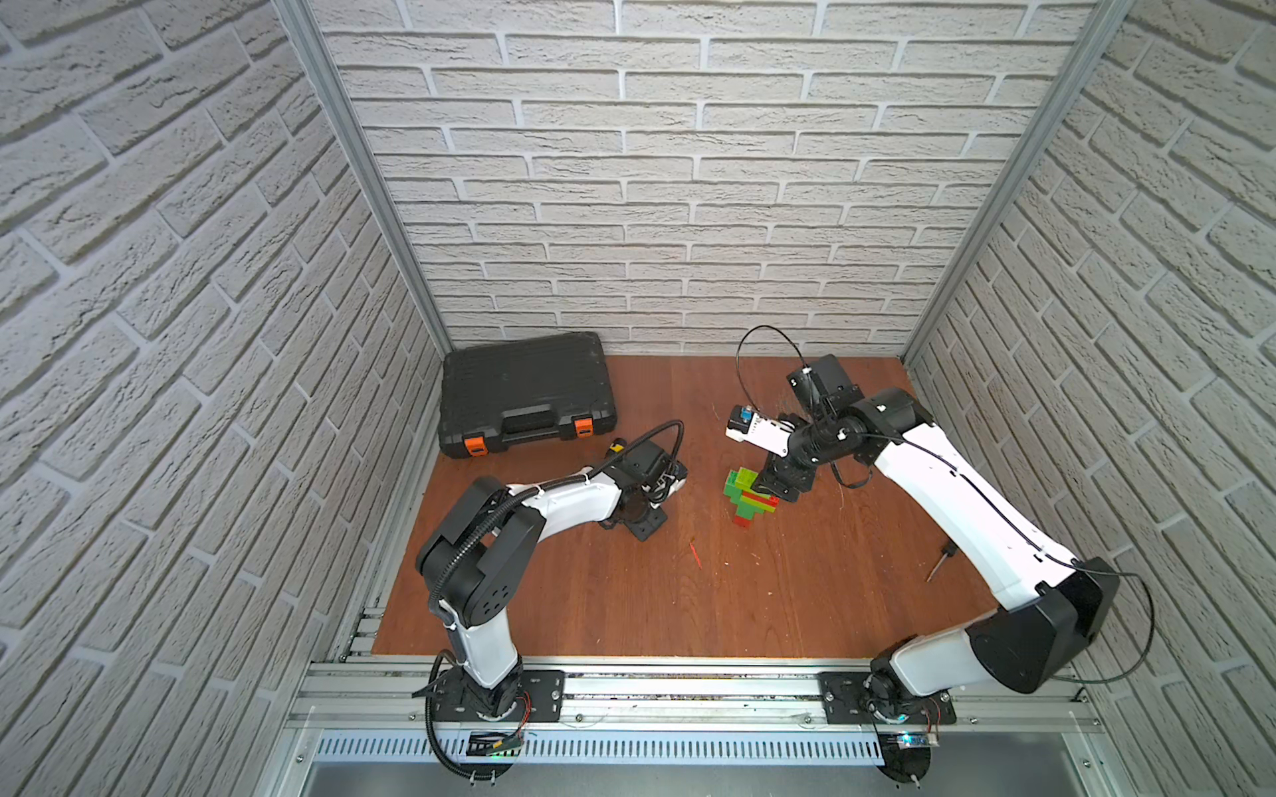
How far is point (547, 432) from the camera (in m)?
1.029
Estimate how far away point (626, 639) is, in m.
0.813
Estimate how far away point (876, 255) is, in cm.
106.2
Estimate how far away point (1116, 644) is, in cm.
70.8
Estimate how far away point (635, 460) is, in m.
0.763
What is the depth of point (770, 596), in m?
0.861
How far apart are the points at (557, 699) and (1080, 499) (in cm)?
88.1
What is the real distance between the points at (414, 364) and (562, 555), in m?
0.569
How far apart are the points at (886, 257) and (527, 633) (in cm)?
105.0
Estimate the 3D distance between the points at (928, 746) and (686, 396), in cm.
77.5
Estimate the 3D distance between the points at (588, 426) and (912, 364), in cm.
85.8
